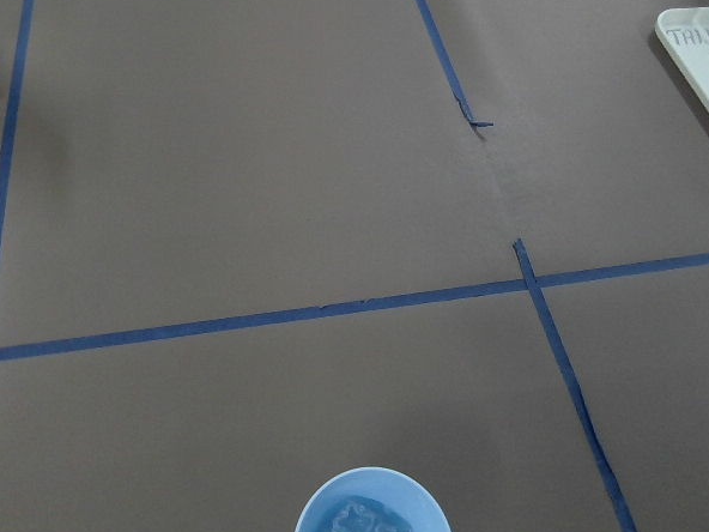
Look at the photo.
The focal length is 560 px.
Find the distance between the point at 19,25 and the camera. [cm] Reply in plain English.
The scene depth at the point at 19,25 is 52.9 cm.

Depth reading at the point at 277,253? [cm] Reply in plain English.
Along the camera's viewing axis, the point at 277,253 is 43.1 cm out.

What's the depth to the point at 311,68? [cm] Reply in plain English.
Along the camera's viewing axis, the point at 311,68 is 53.4 cm out.

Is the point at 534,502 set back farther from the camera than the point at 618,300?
No.

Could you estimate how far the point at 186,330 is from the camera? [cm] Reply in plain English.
Judging by eye, the point at 186,330 is 39.3 cm from the camera.

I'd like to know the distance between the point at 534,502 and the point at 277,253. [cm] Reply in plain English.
From the point at 534,502 to the point at 277,253 it is 24.9 cm.

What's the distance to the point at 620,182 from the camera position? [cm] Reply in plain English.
The distance from the camera to the point at 620,182 is 49.6 cm.

